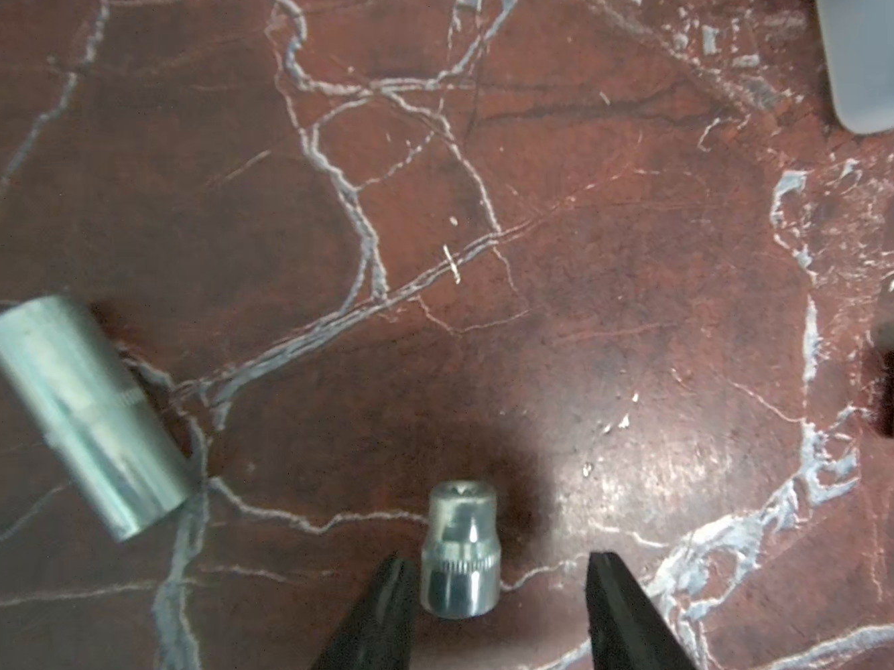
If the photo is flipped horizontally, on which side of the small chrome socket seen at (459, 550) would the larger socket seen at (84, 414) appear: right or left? right
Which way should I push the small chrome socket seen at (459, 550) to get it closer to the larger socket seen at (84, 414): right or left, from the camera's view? left
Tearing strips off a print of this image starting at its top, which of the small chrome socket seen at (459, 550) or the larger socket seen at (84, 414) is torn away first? the larger socket
